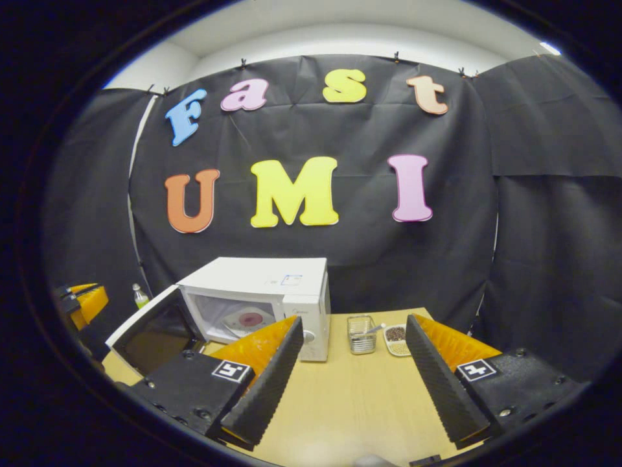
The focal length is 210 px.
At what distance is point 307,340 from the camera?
0.45m

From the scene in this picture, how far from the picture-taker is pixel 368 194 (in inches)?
30.80

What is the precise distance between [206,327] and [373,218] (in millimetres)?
773

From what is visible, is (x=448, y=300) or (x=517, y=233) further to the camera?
(x=448, y=300)

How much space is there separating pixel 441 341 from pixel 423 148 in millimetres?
868

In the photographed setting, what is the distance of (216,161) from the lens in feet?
2.66

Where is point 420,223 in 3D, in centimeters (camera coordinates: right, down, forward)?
(44.7, -5.0, 76.2)

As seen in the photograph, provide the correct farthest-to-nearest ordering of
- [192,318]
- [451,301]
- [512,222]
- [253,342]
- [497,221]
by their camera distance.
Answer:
[451,301], [497,221], [512,222], [192,318], [253,342]

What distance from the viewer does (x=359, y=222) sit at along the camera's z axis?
0.81 metres

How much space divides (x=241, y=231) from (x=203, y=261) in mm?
285

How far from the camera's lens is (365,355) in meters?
0.48

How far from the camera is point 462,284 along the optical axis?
0.77 m

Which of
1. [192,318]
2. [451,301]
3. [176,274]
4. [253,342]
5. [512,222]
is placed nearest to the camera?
[253,342]

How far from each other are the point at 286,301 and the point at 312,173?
1.926 feet

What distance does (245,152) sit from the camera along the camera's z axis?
818mm

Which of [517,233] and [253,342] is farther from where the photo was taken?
[517,233]

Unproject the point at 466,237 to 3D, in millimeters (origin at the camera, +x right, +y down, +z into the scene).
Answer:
(679, 13, 726)

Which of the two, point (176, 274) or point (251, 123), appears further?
point (176, 274)

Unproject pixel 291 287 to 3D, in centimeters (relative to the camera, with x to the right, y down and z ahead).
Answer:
(-5.2, 15.1, 50.3)

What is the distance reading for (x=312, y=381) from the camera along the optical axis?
402 millimetres

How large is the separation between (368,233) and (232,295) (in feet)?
1.87

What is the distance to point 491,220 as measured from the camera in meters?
0.68

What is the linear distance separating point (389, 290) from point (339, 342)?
39.2 cm
